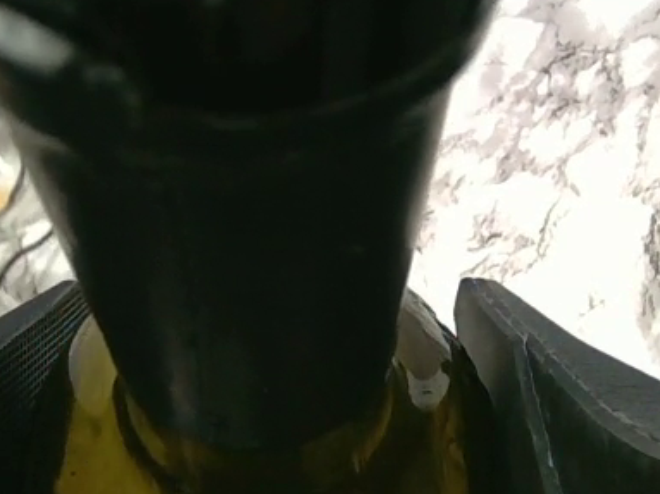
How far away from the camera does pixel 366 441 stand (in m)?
0.091

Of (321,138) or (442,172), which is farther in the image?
(442,172)

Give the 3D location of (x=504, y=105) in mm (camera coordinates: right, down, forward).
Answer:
(103, -85, 442)

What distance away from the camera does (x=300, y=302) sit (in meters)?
0.066

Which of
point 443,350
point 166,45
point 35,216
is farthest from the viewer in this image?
point 35,216

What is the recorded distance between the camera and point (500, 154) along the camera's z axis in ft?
1.397

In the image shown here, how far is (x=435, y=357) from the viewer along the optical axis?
0.343 ft

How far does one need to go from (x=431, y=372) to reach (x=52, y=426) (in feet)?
0.168

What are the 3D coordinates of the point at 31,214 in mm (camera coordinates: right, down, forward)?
(-171, -19, 420)

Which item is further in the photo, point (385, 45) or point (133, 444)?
point (133, 444)

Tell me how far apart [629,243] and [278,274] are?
1.201 ft

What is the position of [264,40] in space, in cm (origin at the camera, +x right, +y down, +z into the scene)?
(-0.4, -1.3, 4.5)

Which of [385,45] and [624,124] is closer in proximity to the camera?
[385,45]

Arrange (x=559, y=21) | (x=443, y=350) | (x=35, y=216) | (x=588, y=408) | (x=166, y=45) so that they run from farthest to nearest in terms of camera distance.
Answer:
1. (x=559, y=21)
2. (x=35, y=216)
3. (x=443, y=350)
4. (x=588, y=408)
5. (x=166, y=45)

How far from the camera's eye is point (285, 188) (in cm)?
5.4

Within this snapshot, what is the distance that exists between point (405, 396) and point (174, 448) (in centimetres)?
3.0

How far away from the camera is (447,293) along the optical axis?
386 mm

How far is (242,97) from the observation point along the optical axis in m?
0.048

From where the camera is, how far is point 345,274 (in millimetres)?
66

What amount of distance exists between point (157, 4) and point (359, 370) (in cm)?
4.8

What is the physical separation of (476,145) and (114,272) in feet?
1.265

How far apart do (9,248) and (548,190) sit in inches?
11.89

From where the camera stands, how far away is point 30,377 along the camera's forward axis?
109 mm
